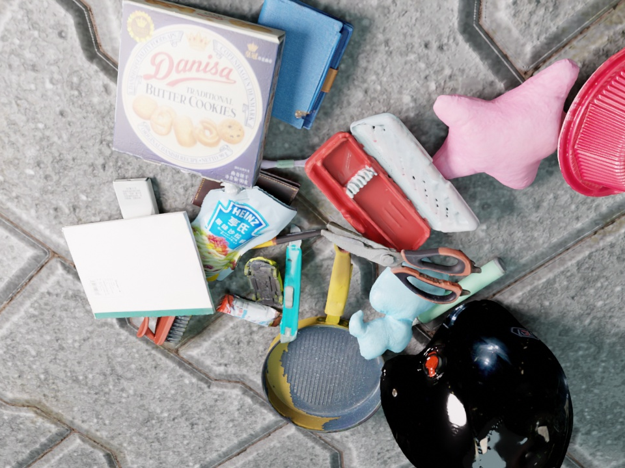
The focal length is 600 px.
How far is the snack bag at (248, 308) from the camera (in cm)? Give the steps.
Opposite edges: (221, 301), (279, 321)
True span ≈ 9.5 cm
Apparent span = √((279 − 221)² + (321 − 301)²) = 61 px
Depth = focal length × true span ÷ apparent span = 600 × 9.5 ÷ 61 = 93.4 cm
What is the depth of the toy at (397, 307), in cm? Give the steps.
Opposite edges: (417, 279), (361, 356)
True span ≈ 13.4 cm
Apparent span = √((417 − 361)² + (356 − 279)²) = 95 px
Depth = focal length × true span ÷ apparent span = 600 × 13.4 ÷ 95 = 84.6 cm
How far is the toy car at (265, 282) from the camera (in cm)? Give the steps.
Opposite edges: (258, 256), (273, 307)
True span ≈ 7.7 cm
Apparent span = √((273 − 258)² + (307 − 256)²) = 53 px
Depth = focal length × true span ÷ apparent span = 600 × 7.7 ÷ 53 = 87.2 cm
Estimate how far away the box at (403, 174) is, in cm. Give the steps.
Opposite edges: (339, 132), (425, 241)
True span ≈ 17.6 cm
Apparent span = √((425 − 339)² + (241 − 132)²) = 139 px
Depth = focal length × true span ÷ apparent span = 600 × 17.6 ÷ 139 = 76.0 cm
